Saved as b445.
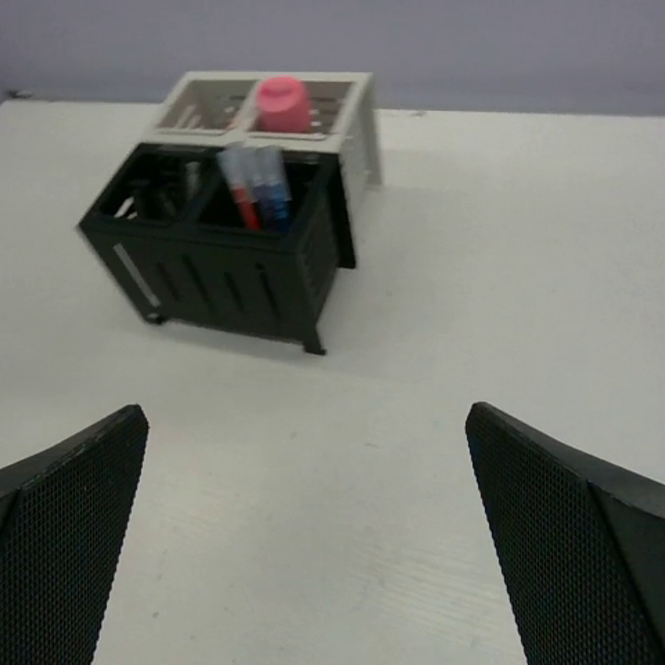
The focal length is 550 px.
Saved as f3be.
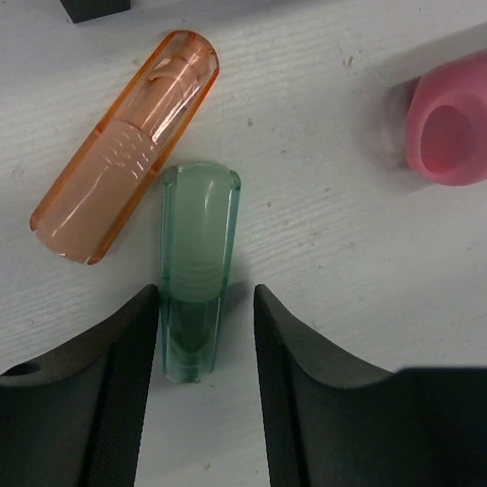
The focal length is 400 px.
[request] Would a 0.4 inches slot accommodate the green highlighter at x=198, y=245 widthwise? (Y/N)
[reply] N.
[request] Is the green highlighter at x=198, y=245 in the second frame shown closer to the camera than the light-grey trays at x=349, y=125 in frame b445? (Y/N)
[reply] Y.
